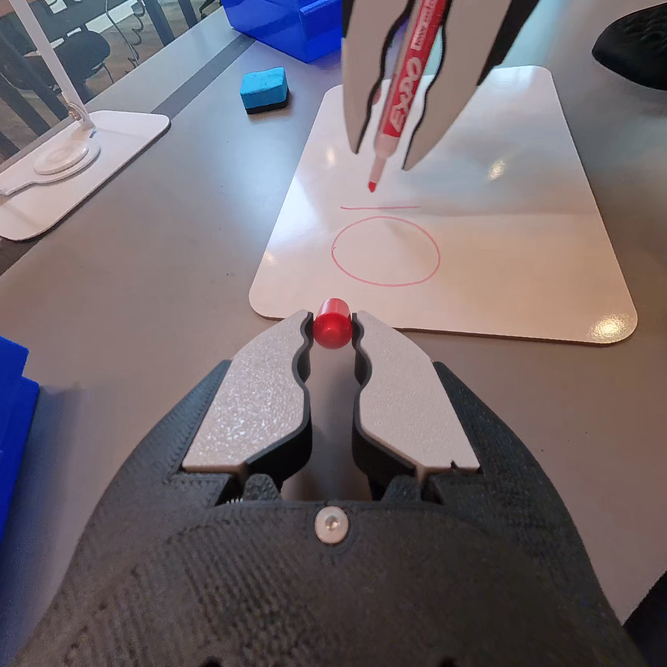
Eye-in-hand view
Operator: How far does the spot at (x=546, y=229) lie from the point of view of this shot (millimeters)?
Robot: 190
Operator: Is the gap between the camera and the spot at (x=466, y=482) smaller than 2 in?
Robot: no
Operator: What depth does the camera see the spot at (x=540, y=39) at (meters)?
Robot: 0.316
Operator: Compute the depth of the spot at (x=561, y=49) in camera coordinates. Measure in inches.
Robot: 11.8
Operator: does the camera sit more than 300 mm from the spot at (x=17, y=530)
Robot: no
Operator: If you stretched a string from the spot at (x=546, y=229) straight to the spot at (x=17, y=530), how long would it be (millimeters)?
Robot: 360
